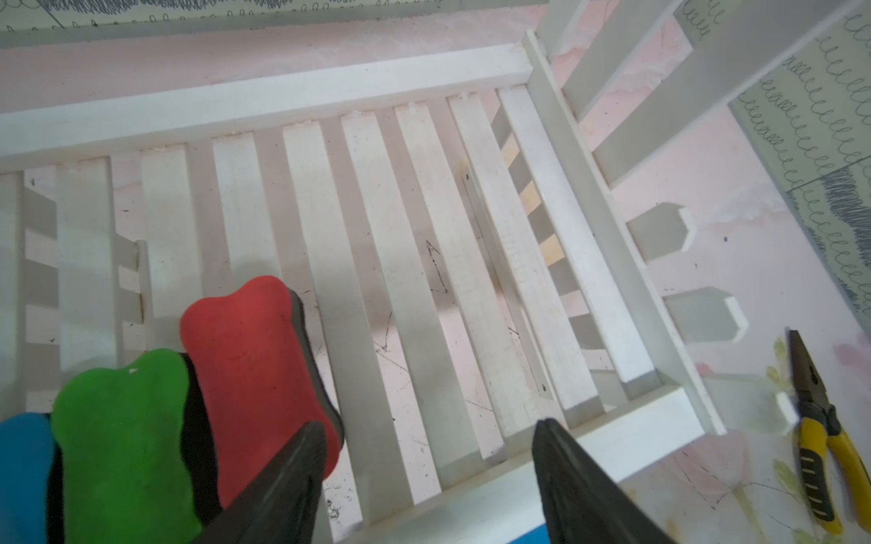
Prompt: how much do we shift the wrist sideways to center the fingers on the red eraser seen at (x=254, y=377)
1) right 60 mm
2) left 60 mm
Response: 2

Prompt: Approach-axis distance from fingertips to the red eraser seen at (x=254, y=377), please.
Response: 15 mm.

